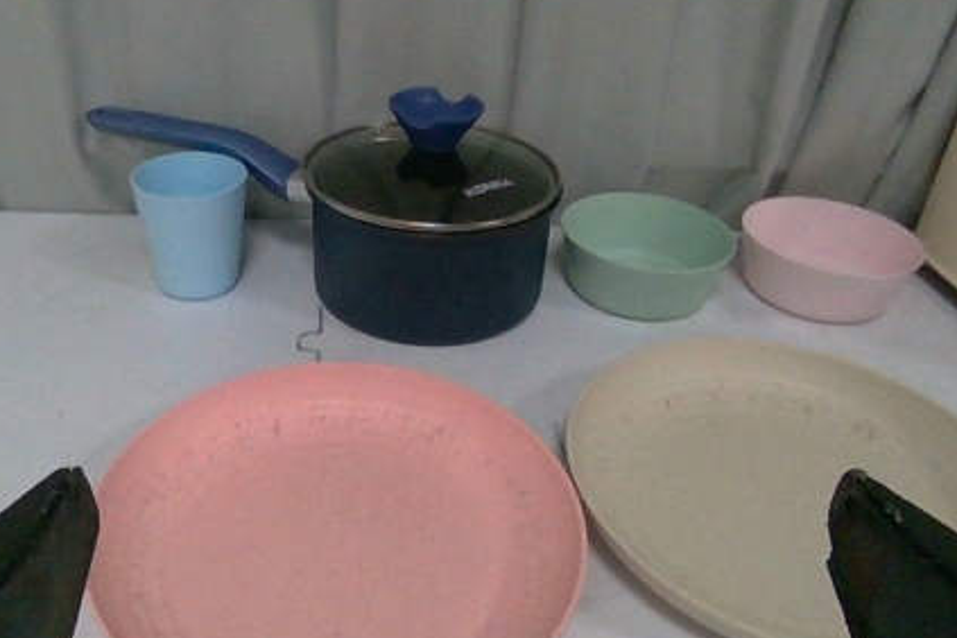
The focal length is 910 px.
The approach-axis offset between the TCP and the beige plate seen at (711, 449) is 29.9 cm.
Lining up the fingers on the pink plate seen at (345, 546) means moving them 1.7 cm left and 25.2 cm down.
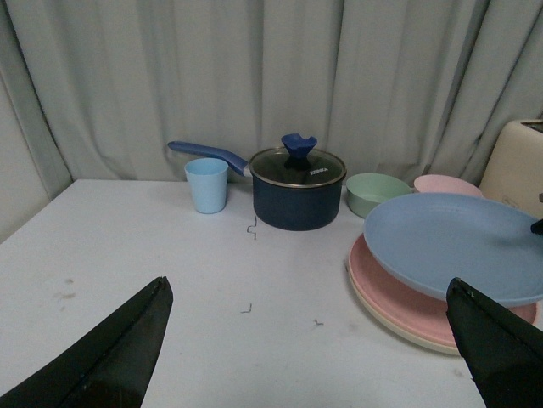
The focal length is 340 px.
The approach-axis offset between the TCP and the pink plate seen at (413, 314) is 20.4 cm.
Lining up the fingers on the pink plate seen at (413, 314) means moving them 15.9 cm right and 23.8 cm down.
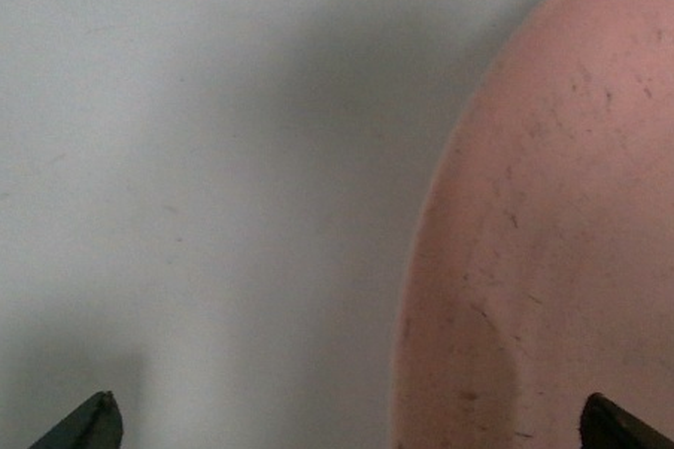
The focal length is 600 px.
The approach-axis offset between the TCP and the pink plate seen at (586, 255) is 2.8 cm.
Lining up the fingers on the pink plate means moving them 5.2 cm right and 1.3 cm up.
